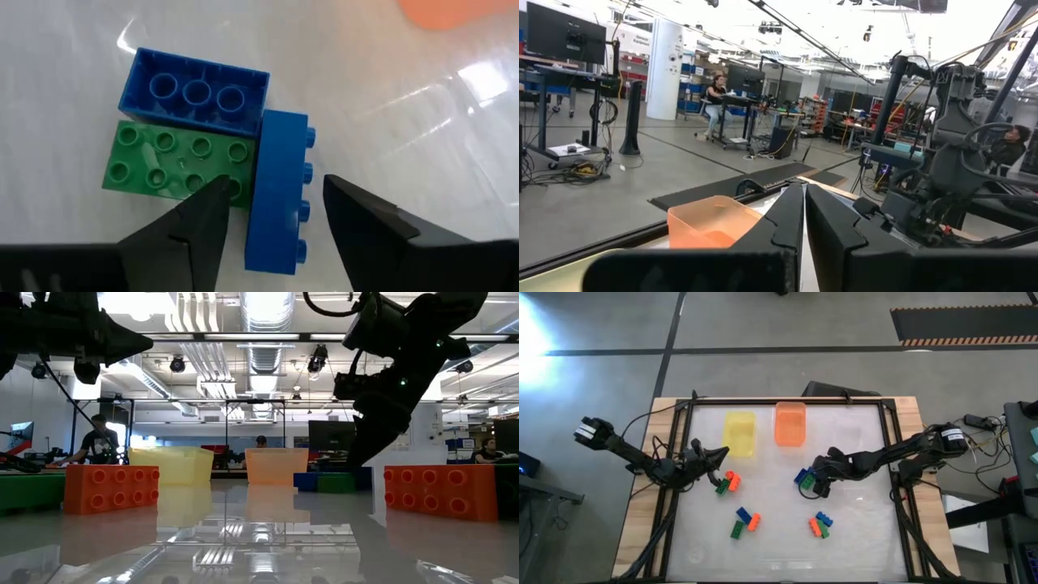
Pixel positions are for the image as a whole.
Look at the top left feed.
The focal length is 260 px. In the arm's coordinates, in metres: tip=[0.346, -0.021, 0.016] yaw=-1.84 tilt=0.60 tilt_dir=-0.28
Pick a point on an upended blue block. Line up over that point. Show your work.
Upended blue block: at (276, 191)
Where the gripper would land: (283, 188)
Offset right in the picture ≈ -0.003 m
Offset up in the picture ≈ -0.001 m
Picture right, in the arm's axes = (cos(yaw), sin(yaw)) = (cos(-1.84), sin(-1.84)) = (-0.266, -0.964)
Picture up, in the arm's axes = (-sin(yaw), cos(yaw)) = (0.964, -0.266)
Move = offset right × picture right + offset up × picture up = -0.003 × (-0.266, -0.964) + (-0.001) × (0.964, -0.266) = (0.000, 0.003) m
New position = tip + move = (0.346, -0.021) + (0.000, 0.003) = (0.346, -0.018) m
Length of the move = √(0.000² + 0.003²) = 0.003 m
Lined up before the move (within 0.02 m)? 0.003 < 0.02, so yes
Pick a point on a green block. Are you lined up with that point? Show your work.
Green block: at (170, 162)
Where the gripper would land: (283, 188)
Offset right in the picture ≈ -0.051 m
Offset up in the picture ≈ 0.013 m
Picture right, in the arm's axes = (cos(yaw), sin(yaw)) = (cos(-1.84), sin(-1.84)) = (-0.266, -0.964)
Picture up, in the arm's axes = (-sin(yaw), cos(yaw)) = (0.964, -0.266)
Move = offset right × picture right + offset up × picture up = -0.051 × (-0.266, -0.964) + 0.013 × (0.964, -0.266) = (0.026, 0.046) m
New position = tip + move = (0.346, -0.021) + (0.026, 0.046) = (0.372, 0.025) m
Length of the move = √(0.026² + 0.046²) = 0.053 m
Lined up (within 0.02 m)? 0.053 ≥ 0.02, so no
